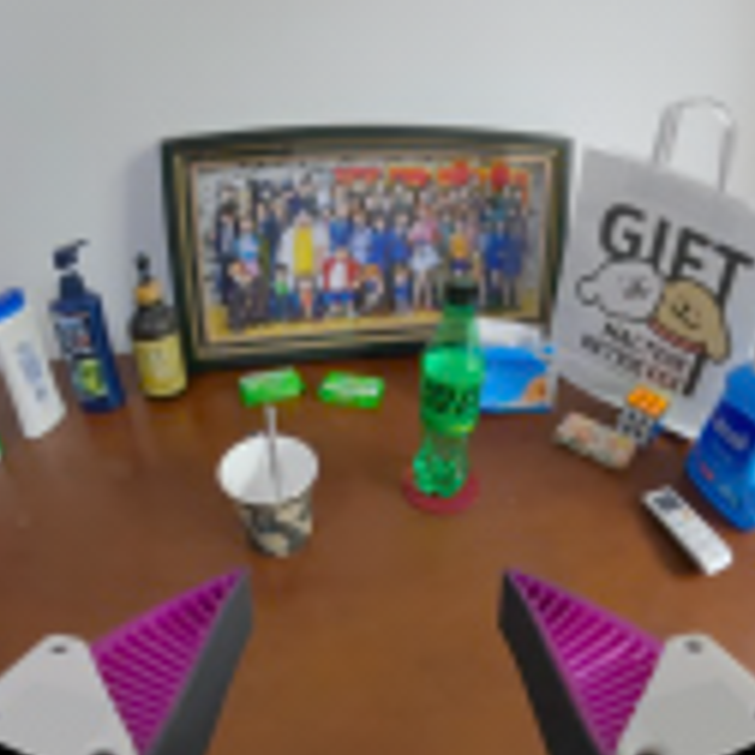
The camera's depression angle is 33°.
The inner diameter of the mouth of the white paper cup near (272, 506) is 86 mm.
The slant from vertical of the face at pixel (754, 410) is 4°.
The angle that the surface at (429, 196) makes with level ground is 77°.
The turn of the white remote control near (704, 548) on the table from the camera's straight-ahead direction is 18°.
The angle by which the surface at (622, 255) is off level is 88°.
